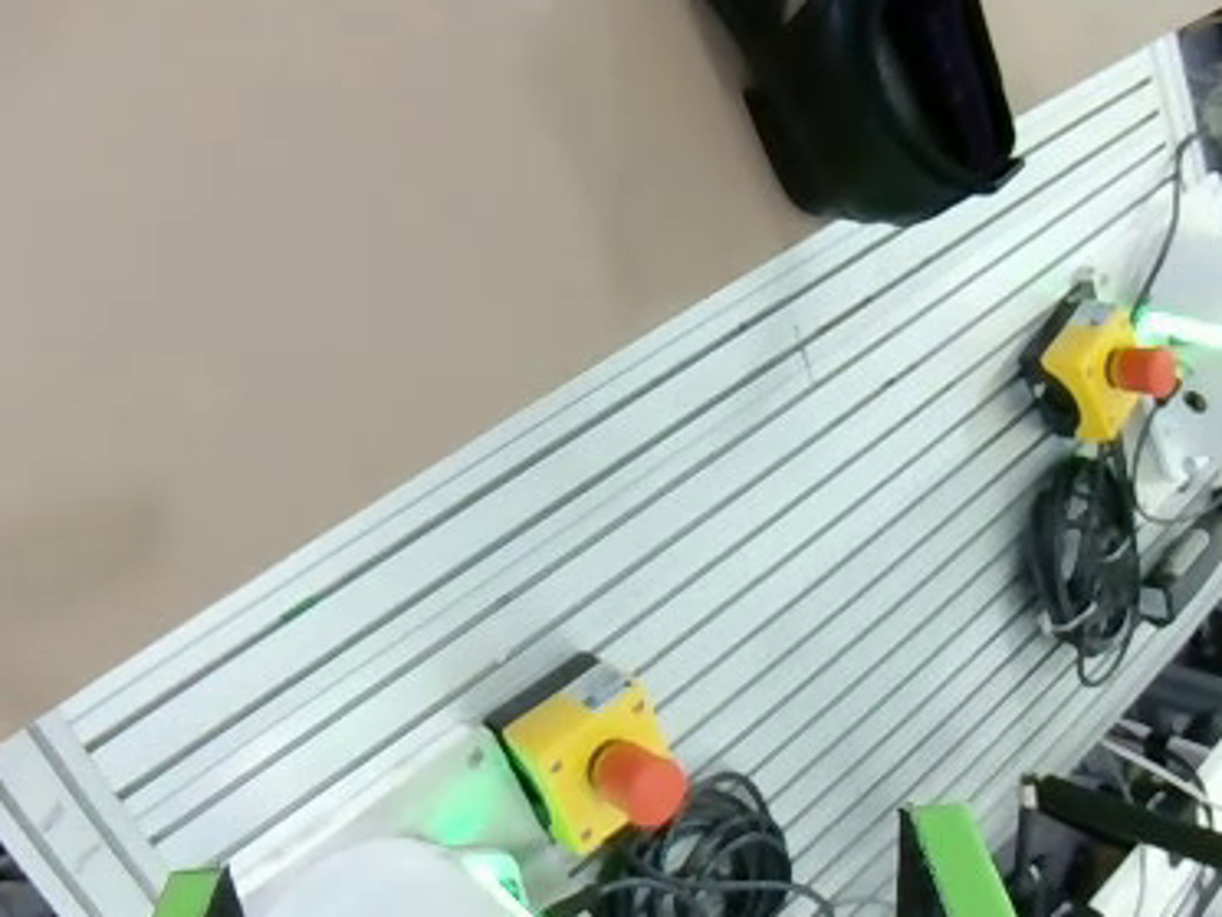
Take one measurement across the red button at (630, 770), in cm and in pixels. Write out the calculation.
Real size ~ 5.1 cm
Edge pixels: (602, 746), (677, 811)
Size in the image = sqrt((677 - 602)**2 + (811 - 746)**2) = 99 px
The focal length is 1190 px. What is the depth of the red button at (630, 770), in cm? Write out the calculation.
Depth = focal length * real size / size in the image = 1190 * 5.1 / 99 = 61.3 cm
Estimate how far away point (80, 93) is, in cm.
34.7
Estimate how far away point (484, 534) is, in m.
0.629
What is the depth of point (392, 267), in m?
0.420
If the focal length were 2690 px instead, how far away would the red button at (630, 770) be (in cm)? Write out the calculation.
Depth = focal length * real size / size in the image = 2690 * 5.1 / 99 = 138.6 cm
